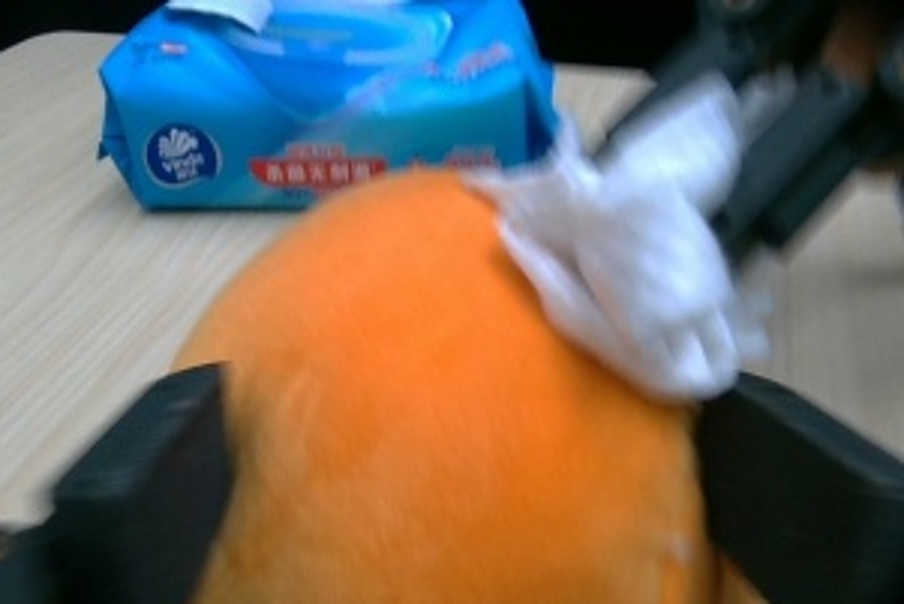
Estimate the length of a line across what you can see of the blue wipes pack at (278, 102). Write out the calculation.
Actual span ≈ 19.3 cm
Endpoints: (105, 106), (550, 97)
Span in the image = √((550 - 105)² + (106 - 97)²) = 445 px
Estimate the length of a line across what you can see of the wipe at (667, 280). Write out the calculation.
Actual span ≈ 3.5 cm
Endpoints: (612, 157), (718, 393)
Span in the image = √((718 - 612)² + (393 - 157)²) = 259 px
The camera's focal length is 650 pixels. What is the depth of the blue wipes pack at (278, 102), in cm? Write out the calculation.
Distance from the camera = focal length × actual span / span in the image = 650 × 19.3 / 445 = 28.2 cm
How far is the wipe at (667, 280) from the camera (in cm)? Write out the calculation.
Distance from the camera = focal length × actual span / span in the image = 650 × 3.5 / 259 = 8.8 cm
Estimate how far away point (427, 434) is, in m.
0.08
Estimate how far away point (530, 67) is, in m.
0.28
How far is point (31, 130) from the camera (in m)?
0.40
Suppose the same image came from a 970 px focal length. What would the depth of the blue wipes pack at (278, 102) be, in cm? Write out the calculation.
Distance from the camera = focal length × actual span / span in the image = 970 × 19.3 / 445 = 42.1 cm
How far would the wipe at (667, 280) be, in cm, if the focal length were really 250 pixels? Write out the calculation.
Distance from the camera = focal length × actual span / span in the image = 250 × 3.5 / 259 = 3.4 cm
